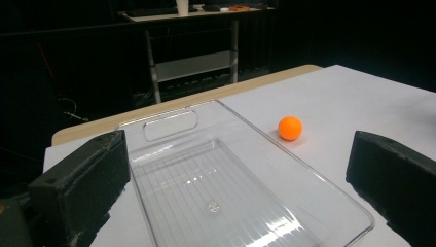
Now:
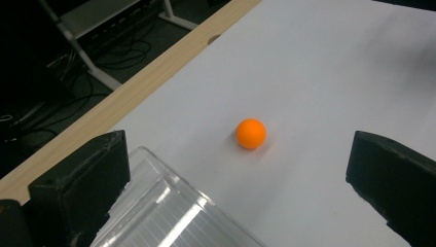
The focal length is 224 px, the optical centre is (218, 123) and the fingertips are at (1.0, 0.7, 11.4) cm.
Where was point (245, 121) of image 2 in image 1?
[286, 118]
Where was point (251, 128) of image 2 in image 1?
[291, 122]
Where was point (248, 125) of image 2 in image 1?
[288, 119]
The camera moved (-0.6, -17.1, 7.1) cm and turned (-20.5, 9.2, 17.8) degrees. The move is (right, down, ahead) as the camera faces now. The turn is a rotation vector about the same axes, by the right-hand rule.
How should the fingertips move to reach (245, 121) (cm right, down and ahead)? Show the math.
Match in image 1: (286, 118)
Lens distortion: small
With the camera's turn undone = (286, 118) rotated by (20.5, -9.2, -17.8) degrees = (235, 19)
Disparity in y = 19 - 121 = -102 px
Pixels from centre = 19 - 123 = -104 px
Depth = (focal length * move down - pixels from centre * move ahead) / disparity = (224 * (-17.1) - (-104) * 7.1) / (-102) = (-3830.4 - (-738.4)) / (-102) = -3092 / (-102) = 30.3 cm
Right of the camera = (x - centre x) * depth / focal length = (245 - 218) * 30.3 / 224 = 3.7 cm
Down from the camera = (y - centre y) * depth / focal length = (121 - 123) * 30.3 / 224 = -0.3 cm
From the fingertips = (right, down, depth) - fingertips = (3.7, -0.3, 30.3) - (1.0, 0.7, 11.4) = (2.7, -1.0, 18.9) cm
Would the fingertips close on that exact spot? no
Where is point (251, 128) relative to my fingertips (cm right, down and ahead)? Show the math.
Match in image 1: (291, 122)
Lens distortion: small
With the camera's turn undone = (291, 122) rotated by (20.5, -9.2, -17.8) degrees = (241, 22)
Disparity in y = 22 - 128 = -106 px
Pixels from centre = 22 - 123 = -101 px
Depth = (focal length * move down - pixels from centre * move ahead) / disparity = (224 * (-17.1) - (-101) * 7.1) / (-106) = (-3830.4 - (-717.1)) / (-106) = -3113.3 / (-106) = 29.4 cm
Right of the camera = (x - centre x) * depth / focal length = (251 - 218) * 29.4 / 224 = 4.3 cm
Down from the camera = (y - centre y) * depth / focal length = (128 - 123) * 29.4 / 224 = 0.7 cm
From the fingertips = (right, down, depth) - fingertips = (4.3, 0.7, 29.4) - (1.0, 0.7, 11.4) = (3.3, 0.0, 18.0) cm
Would the fingertips close on that exact spot? no
